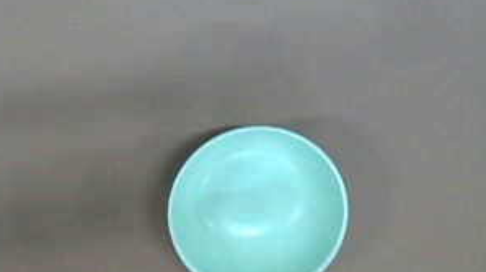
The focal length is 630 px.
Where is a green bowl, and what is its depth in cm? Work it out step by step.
Location: (255, 210)
Opposite edges: (168, 212), (348, 212)
Apparent size = 348 - 168 = 180 px
Physical size ~ 13.8 cm
Depth = focal length * physical size / apparent size = 630 * 13.8 / 180 = 48.3 cm
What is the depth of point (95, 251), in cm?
52.7
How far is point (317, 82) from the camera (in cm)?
49.8
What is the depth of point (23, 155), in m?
0.51
